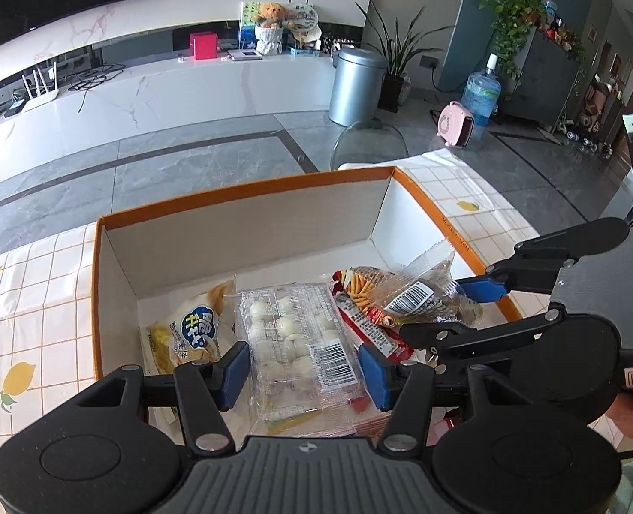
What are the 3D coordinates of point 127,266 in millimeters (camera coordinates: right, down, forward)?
(-178, 7, 264)

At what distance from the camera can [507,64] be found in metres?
1.835

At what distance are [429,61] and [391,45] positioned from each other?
501mm

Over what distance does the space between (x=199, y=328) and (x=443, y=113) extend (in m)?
1.829

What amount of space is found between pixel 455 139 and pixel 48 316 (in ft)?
5.955

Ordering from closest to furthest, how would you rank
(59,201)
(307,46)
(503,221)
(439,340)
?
(439,340) → (503,221) → (59,201) → (307,46)

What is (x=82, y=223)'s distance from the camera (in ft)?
2.907

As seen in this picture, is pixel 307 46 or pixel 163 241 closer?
pixel 163 241

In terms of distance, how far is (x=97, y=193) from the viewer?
3.258ft

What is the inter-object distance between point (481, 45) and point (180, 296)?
2.754 m

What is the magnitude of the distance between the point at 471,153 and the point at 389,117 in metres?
0.524

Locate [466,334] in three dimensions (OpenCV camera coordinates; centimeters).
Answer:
(7.2, 3.6, 13.8)

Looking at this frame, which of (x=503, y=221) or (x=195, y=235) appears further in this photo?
(x=503, y=221)

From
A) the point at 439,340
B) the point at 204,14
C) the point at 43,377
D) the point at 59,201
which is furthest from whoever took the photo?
the point at 204,14

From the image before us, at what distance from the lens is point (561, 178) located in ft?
5.914

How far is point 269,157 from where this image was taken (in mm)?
1248

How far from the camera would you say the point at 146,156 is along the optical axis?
1170 mm

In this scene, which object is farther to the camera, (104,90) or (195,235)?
(104,90)

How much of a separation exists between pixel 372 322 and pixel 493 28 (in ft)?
9.011

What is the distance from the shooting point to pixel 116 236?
0.234 m

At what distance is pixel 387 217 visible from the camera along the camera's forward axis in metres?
0.355

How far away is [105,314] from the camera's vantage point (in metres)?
0.183

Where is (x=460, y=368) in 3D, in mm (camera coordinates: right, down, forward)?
(62, 47, 121)
